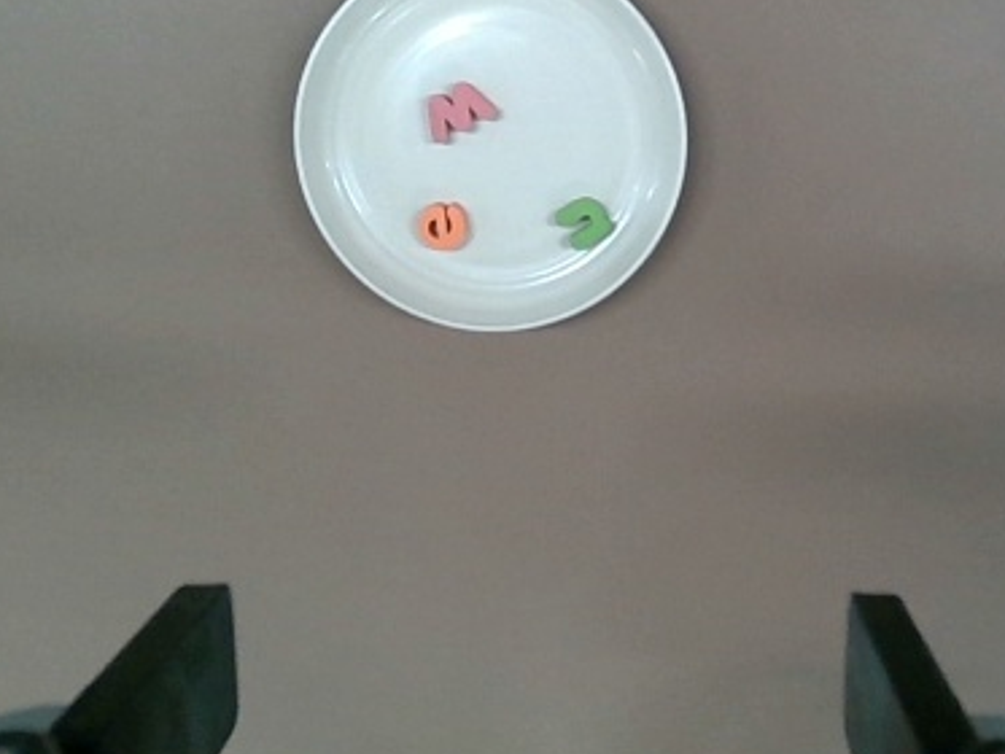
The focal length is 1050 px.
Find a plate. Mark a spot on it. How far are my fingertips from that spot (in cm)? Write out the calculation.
Where the fingertips would meet: pixel (549, 615), depth ~ 16.4 cm
Plate: pixel (489, 103), depth ~ 54.4 cm
Ahead = object depth - fingertip depth = 54.4 - 16.4 = 38.0 cm
Right of the fingertips ~ -5.7 cm
Down from the fingertips ~ -12.9 cm
Total distance = sqrt(ahead**2 + right**2 + down**2) = sqrt(38.0**2 + (-5.7)**2 + (-12.9)**2) = 40.5 cm
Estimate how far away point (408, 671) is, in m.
0.616
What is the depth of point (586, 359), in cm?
57.8
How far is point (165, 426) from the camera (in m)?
0.584
